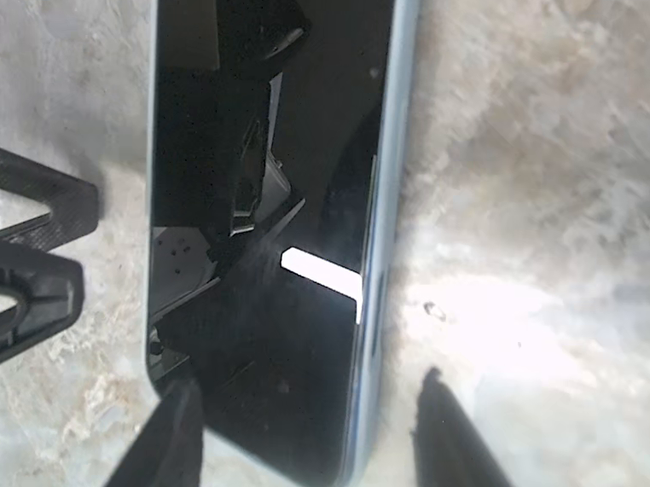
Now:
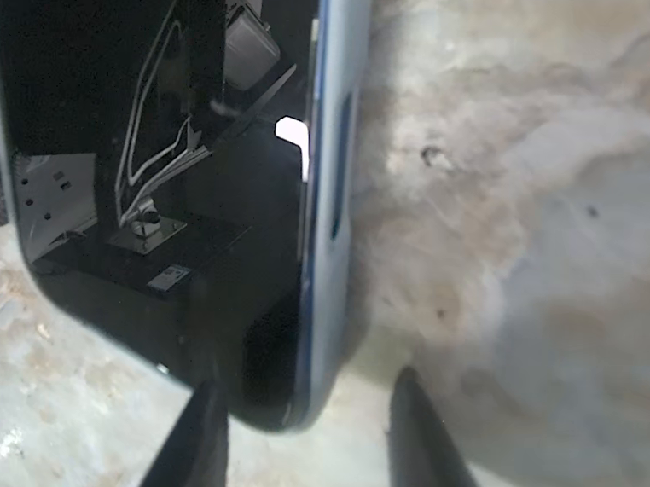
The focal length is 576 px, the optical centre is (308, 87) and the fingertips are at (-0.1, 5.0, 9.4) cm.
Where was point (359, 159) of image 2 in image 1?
[387, 307]
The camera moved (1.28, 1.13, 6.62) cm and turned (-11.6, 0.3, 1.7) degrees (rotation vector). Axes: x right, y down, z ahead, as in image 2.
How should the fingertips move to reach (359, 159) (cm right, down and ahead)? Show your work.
In image 1: (387, 307)
Lens distortion: small
Corrected for the turn = (387, 307) rotated by (11.6, -0.3, -1.7) degrees = (384, 179)
Parallax in x = 384 - 359 = 25 px
Pixels from centre = 384 - 308 = 76 px
Depth = (focal length * move right - pixels from centre * move ahead) / parallax = (576 * 1.28 - 76 * 6.62) / 25 = (737.28 - 503.12) / 25 = 234.16 / 25 = 9.4 cm
Right of the camera = (x - centre x) * depth / focal length = (359 - 308) * 9.4 / 576 = 0.8 cm
Down from the camera = (y - centre y) * depth / focal length = (159 - 87) * 9.4 / 576 = 1.2 cm
From the fingertips = (right, down, depth) - fingertips = (0.8, 1.2, 9.4) - (-0.1, 5.0, 9.4) = (0.9, -3.8, 0.0) cm
Between the fingers? no
